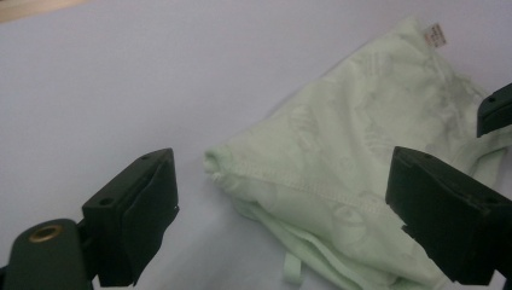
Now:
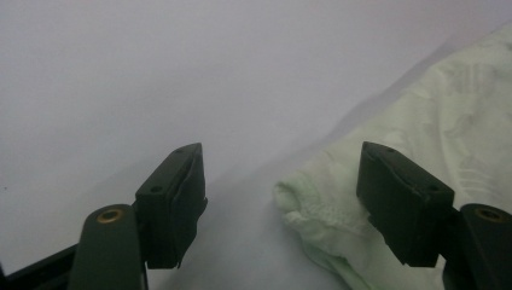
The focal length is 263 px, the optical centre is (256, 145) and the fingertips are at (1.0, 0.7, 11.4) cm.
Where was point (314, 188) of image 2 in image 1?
[229, 151]
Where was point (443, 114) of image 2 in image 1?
[355, 94]
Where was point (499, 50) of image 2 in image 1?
[393, 40]
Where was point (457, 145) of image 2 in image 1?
[362, 116]
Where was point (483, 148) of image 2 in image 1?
[383, 116]
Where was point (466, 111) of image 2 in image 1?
[369, 89]
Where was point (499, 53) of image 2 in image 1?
[394, 42]
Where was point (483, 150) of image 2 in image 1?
[383, 117]
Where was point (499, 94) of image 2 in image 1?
[398, 74]
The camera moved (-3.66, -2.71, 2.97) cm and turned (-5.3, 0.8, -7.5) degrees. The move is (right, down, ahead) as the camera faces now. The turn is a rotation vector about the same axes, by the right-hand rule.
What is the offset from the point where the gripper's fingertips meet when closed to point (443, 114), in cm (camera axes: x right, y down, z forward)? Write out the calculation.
Match in image 1: (355, 94)
Lens distortion: small
Corrected for the turn = (355, 94) rotated by (5.3, -0.8, 7.5) degrees = (360, 82)
Parallax in x = 360 - 443 = -83 px
Pixels from centre = 360 - 256 = 104 px
Depth = (focal length * move right - pixels from centre * move ahead) / parallax = (263 * (-3.66) - 104 * 2.97) / (-83) = (-962.58 - 308.88) / (-83) = -1271.46 / (-83) = 15.3 cm
Right of the camera = (x - centre x) * depth / focal length = (443 - 256) * 15.3 / 263 = 10.9 cm
Down from the camera = (y - centre y) * depth / focal length = (114 - 145) * 15.3 / 263 = -1.8 cm
Offset = (right, down, depth) - fingertips = (10.9, -1.8, 15.3) - (1.0, 0.7, 11.4) = (9.9, -2.5, 3.9) cm
Is that point where the fingertips would close? no
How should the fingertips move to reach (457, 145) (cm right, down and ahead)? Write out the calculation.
Match in image 1: (362, 116)
Lens distortion: small
Corrected for the turn = (362, 116) rotated by (5.3, -0.8, 7.5) degrees = (364, 105)
Parallax in x = 364 - 457 = -93 px
Pixels from centre = 364 - 256 = 108 px
Depth = (focal length * move right - pixels from centre * move ahead) / parallax = (263 * (-3.66) - 108 * 2.97) / (-93) = (-962.58 - 320.76) / (-93) = -1283.34 / (-93) = 13.8 cm
Right of the camera: about 10.7 cm
Down from the camera: about 0.0 cm
Offset = (right, down, depth) - fingertips = (10.7, 0.0, 13.8) - (1.0, 0.7, 11.4) = (9.7, -0.7, 2.4) cm
Is that point where the fingertips would close? no
